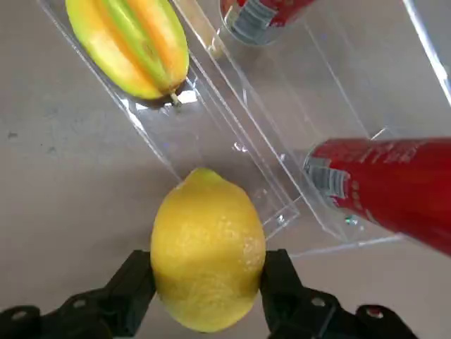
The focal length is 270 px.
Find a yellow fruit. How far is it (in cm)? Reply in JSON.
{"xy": [207, 244], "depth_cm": 11.0}
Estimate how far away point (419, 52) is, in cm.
31.0
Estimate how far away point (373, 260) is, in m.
0.33
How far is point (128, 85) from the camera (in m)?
0.21
